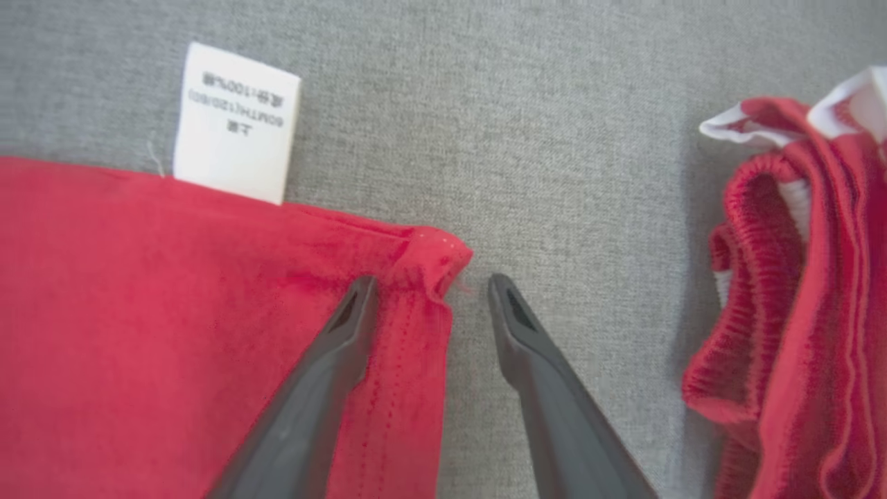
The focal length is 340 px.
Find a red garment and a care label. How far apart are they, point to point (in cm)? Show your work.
Red garment: at (174, 281), depth ≈ 9.2 cm
Care label: at (238, 116), depth ≈ 8.8 cm
Gap in the image plane ≈ 4.8 cm
Depth gap = 9.2 − 8.8 = 0.4 cm
Straight-line distance = √(gap in the image plane² + depth gap²) = √(4.8² + 0.4²) = 4.8 cm
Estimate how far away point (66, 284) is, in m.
0.086
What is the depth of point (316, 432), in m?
0.062
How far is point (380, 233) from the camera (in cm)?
9.8
